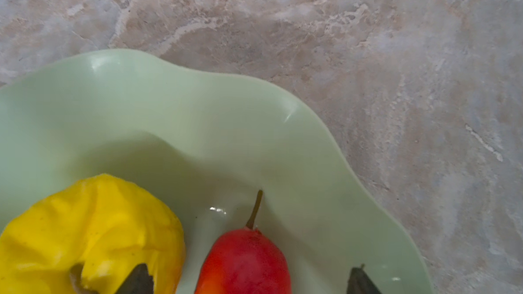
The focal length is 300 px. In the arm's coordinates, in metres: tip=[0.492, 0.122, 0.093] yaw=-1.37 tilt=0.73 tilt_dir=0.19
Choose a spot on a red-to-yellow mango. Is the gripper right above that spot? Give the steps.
Red-to-yellow mango: at (241, 289)
Where the gripper would land: (260, 260)
Offset right in the image: about -0.007 m
Offset up in the image: about -0.009 m
Image right, in the arm's axes = (cos(yaw), sin(yaw)) = (cos(-1.37), sin(-1.37)) = (0.199, -0.980)
Image up, in the arm's axes = (-sin(yaw), cos(yaw)) = (0.980, 0.199)
Move = offset right * image right + offset up * image up = -0.007 * (0.199, -0.980) + (-0.009) * (0.980, 0.199) = (-0.010, 0.005) m
New position = tip + move = (0.492, 0.122) + (-0.010, 0.005) = (0.482, 0.127) m
Distance to move = sqrt((-0.010)^2 + 0.005^2) = 0.011 m
Lined up (within 0.02 m)? 0.011 < 0.02, so yes
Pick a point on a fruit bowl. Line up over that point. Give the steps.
Fruit bowl: at (126, 116)
Where the gripper would land: (260, 260)
Offset right in the image: about -0.058 m
Offset up in the image: about 0.056 m
Image right, in the arm's axes = (cos(yaw), sin(yaw)) = (cos(-1.37), sin(-1.37)) = (0.199, -0.980)
Image up, in the arm's axes = (-sin(yaw), cos(yaw)) = (0.980, 0.199)
Move = offset right * image right + offset up * image up = -0.058 * (0.199, -0.980) + 0.056 * (0.980, 0.199) = (0.043, 0.068) m
New position = tip + move = (0.492, 0.122) + (0.043, 0.068) = (0.535, 0.190) m
Distance to move = sqrt(0.043^2 + 0.068^2) = 0.080 m
Lined up already (within 0.02 m)? 0.080 >= 0.02, so no
